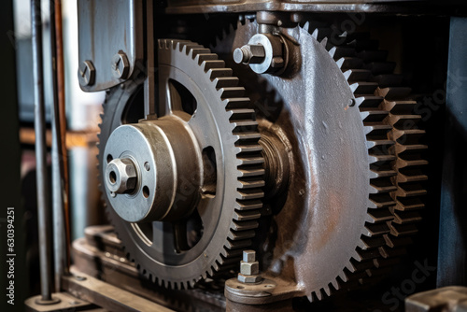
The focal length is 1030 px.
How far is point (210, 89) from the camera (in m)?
1.609
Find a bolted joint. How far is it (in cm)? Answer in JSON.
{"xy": [264, 54], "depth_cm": 156.6}
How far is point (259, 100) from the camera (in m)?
1.659
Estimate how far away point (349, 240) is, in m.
1.519
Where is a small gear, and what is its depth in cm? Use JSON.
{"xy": [219, 148], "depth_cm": 160.6}
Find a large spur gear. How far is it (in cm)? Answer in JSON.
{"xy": [339, 158], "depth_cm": 152.4}
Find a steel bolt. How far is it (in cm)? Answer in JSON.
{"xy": [120, 176], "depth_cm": 162.4}
